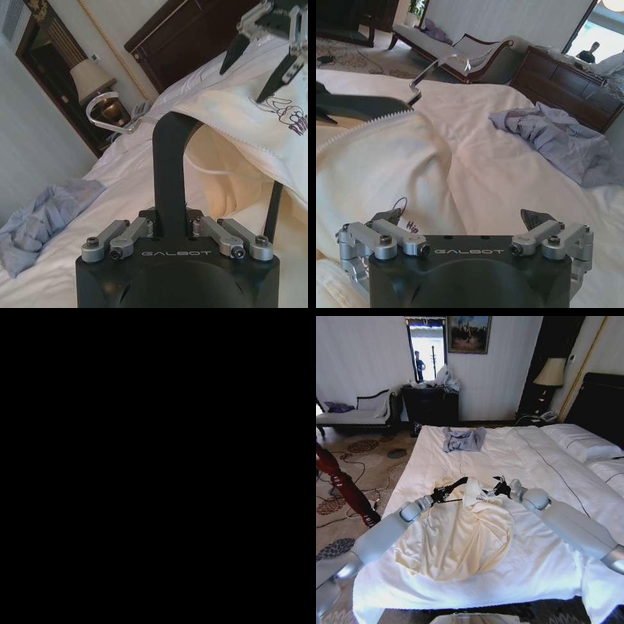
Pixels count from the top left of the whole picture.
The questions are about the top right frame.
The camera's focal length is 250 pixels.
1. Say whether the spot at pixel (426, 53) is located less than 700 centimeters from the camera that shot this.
Yes
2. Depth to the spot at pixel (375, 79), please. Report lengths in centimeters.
Roughly 74.3 centimeters.
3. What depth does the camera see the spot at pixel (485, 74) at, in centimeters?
295.6 centimeters.
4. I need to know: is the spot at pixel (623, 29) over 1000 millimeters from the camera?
Yes
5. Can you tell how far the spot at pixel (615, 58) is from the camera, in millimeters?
Maybe 2546 millimeters.
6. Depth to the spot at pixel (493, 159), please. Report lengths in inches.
Estimated at 26.0 inches.
